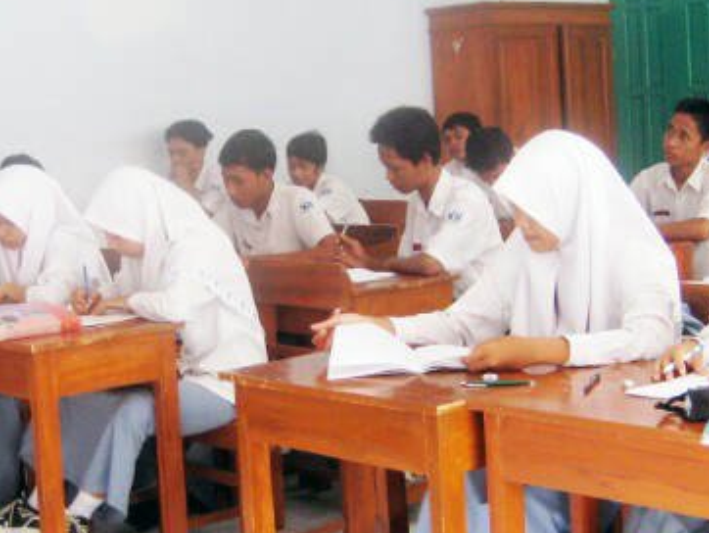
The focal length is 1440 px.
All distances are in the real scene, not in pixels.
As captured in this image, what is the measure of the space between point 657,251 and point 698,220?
2.60 meters

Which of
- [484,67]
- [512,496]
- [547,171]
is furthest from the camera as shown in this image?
[484,67]

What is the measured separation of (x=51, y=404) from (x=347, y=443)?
1.05 metres

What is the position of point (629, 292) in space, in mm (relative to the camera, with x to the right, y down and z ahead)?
(544, 52, 2863)

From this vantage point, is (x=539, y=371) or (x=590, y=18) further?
(x=590, y=18)

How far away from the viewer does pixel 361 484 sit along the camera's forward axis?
13.2ft

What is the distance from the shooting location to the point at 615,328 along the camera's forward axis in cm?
292

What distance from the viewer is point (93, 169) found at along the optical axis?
670 cm

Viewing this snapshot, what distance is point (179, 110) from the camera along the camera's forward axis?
7.01 m

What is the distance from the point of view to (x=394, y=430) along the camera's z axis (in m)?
2.50

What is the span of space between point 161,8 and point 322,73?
1.05 m

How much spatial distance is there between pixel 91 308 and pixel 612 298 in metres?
1.60

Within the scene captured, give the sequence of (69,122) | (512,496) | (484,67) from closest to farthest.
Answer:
(512,496) < (69,122) < (484,67)

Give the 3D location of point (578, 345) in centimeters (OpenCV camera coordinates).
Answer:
(42, 15, 271)

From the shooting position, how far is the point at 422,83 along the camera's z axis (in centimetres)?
814

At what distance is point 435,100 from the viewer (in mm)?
8157

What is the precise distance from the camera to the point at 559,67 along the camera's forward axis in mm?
8250

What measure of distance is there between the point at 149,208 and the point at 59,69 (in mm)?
2848

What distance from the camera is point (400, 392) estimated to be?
8.26 ft

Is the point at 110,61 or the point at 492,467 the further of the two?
the point at 110,61

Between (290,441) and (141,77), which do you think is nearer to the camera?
(290,441)

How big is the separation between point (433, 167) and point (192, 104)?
7.12 feet

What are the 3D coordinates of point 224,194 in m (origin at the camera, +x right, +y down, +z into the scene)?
(-0.59, -0.32, 6.48)
